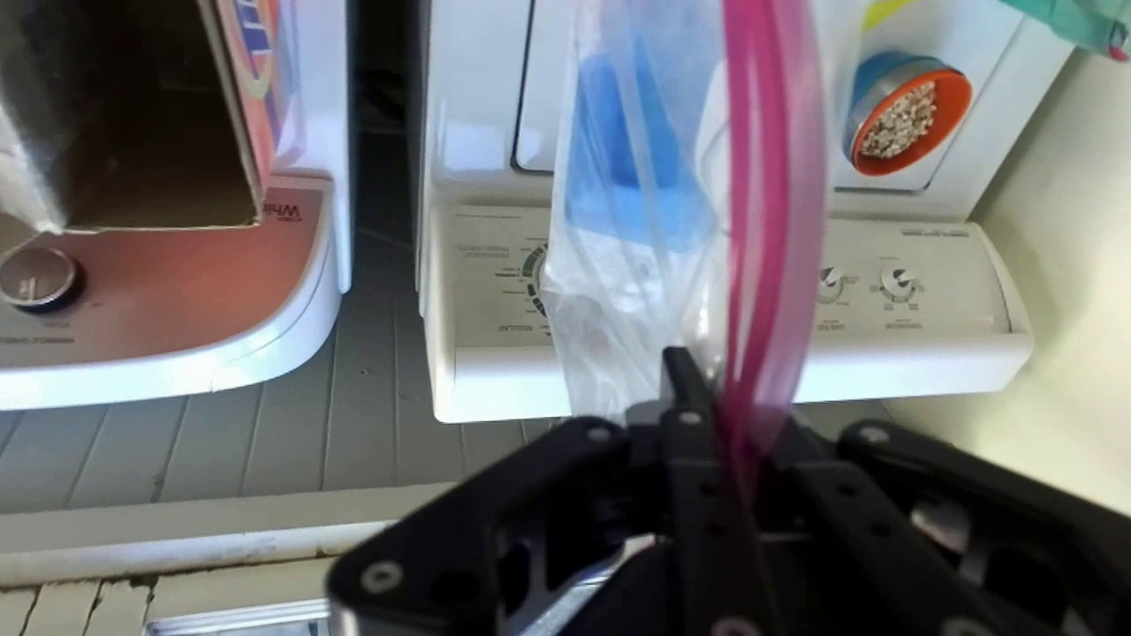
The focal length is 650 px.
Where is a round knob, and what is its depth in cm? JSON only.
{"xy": [41, 272], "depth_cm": 48.1}
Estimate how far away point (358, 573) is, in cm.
8.6
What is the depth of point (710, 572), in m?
0.078
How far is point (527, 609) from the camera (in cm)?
10.6
